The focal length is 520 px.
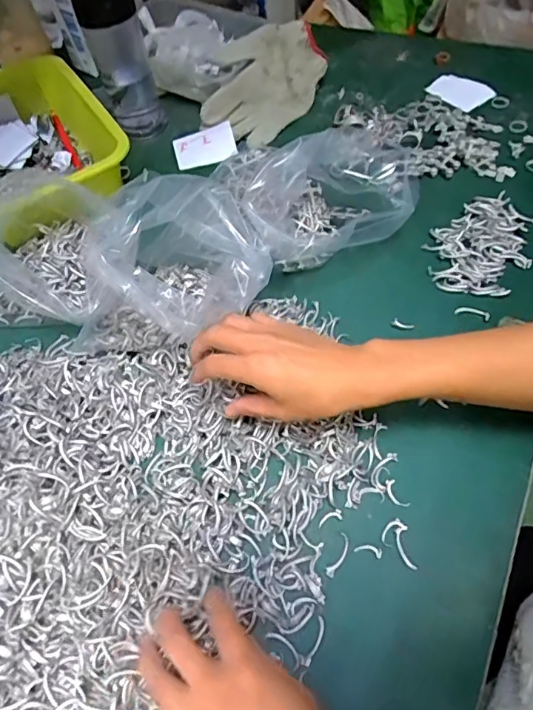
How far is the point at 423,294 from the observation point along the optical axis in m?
0.494

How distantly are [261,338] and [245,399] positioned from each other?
0.170 ft

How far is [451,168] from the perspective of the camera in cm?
58.0

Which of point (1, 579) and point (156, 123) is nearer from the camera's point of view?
point (1, 579)

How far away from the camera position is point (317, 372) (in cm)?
36.1

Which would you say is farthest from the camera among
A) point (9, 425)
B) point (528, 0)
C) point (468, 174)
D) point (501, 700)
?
point (528, 0)

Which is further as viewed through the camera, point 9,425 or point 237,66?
point 237,66

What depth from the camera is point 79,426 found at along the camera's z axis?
1.414 feet

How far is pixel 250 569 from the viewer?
1.225ft

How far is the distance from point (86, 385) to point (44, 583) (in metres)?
0.161

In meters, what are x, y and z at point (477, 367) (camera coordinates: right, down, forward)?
(0.143, 0.009, 0.351)

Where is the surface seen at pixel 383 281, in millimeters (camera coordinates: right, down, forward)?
(112, -71, 498)

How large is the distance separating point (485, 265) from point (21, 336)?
1.511 feet

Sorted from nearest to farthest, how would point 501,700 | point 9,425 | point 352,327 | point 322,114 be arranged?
point 501,700 → point 9,425 → point 352,327 → point 322,114

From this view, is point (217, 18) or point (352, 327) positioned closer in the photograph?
point (352, 327)

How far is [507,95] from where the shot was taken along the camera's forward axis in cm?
64.5

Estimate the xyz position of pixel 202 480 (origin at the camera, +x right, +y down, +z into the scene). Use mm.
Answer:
(-51, 100, 411)

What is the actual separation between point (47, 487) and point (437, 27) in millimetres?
1696

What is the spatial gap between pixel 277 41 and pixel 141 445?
1.801ft

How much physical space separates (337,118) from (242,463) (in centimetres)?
45.2

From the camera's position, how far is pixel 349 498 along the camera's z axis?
15.57 inches

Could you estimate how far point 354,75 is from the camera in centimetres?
71.6

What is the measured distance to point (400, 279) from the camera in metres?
0.501
